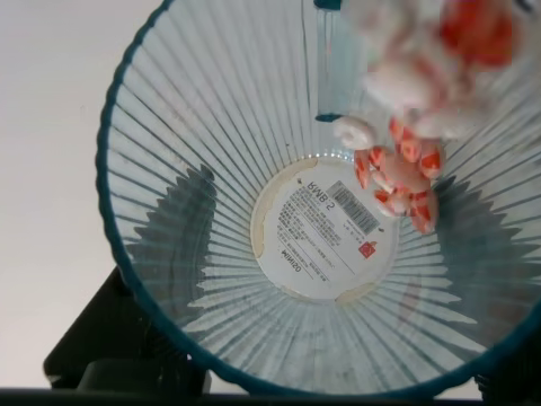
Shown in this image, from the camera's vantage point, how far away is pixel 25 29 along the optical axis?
36.2cm

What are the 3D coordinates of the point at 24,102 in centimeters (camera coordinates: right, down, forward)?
(-25.0, -10.3, 37.9)

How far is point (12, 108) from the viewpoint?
0.38 m

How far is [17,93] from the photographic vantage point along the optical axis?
0.38 m

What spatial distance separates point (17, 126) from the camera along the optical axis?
0.39m

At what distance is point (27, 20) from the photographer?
36.0 centimetres

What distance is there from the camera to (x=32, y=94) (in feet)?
1.24

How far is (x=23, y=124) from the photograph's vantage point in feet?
1.27

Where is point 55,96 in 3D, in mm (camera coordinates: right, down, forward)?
(-217, -108, 377)

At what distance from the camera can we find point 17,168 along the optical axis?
0.40 m

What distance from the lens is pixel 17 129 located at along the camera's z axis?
1.271ft
